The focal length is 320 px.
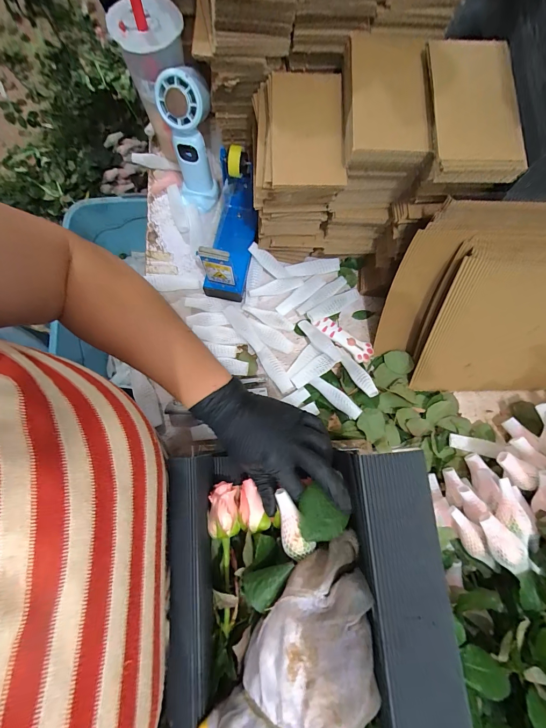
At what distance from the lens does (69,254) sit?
0.867ft

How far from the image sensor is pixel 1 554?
0.139 m

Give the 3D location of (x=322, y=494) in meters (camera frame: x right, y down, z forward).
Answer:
(0.047, 0.122, 0.300)

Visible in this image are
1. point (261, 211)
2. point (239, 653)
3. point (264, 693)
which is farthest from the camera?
point (261, 211)

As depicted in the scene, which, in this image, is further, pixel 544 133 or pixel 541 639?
pixel 541 639

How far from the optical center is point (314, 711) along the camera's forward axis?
0.741 ft

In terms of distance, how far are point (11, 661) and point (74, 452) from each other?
0.085 metres

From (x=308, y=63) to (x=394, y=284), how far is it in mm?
285

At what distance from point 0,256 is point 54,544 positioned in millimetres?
220

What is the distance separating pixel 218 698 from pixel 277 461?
193mm

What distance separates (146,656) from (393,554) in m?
0.196

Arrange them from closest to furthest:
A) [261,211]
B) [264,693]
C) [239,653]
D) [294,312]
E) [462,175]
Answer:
[264,693]
[239,653]
[462,175]
[261,211]
[294,312]

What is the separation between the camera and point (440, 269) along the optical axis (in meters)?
0.403

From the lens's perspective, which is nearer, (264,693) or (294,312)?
(264,693)

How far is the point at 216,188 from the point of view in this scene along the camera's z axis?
571mm

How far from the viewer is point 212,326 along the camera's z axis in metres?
0.502

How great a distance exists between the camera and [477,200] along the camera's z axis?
1.126 ft

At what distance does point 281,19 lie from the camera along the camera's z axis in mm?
328

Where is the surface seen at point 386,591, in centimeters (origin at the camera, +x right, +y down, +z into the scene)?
(9.4, 18.9, 26.5)

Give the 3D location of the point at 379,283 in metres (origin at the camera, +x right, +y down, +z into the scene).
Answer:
(0.165, -0.125, 0.497)

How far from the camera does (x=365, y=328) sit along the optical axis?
53.1 cm

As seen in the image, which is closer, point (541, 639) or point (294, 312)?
point (541, 639)

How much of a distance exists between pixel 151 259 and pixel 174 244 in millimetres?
49
